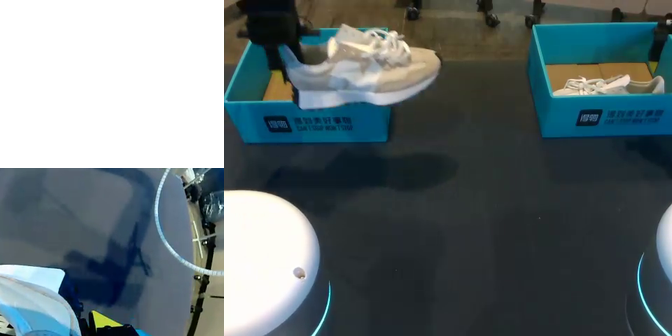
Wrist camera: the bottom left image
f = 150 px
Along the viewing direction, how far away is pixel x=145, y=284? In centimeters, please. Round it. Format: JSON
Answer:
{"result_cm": 45}
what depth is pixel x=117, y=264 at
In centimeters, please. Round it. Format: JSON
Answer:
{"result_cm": 43}
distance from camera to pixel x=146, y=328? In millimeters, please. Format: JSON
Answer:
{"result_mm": 424}
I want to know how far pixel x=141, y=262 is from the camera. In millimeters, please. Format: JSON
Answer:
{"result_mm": 453}
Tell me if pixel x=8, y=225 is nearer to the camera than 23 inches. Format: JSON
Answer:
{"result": true}
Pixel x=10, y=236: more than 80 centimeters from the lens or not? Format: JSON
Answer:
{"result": false}
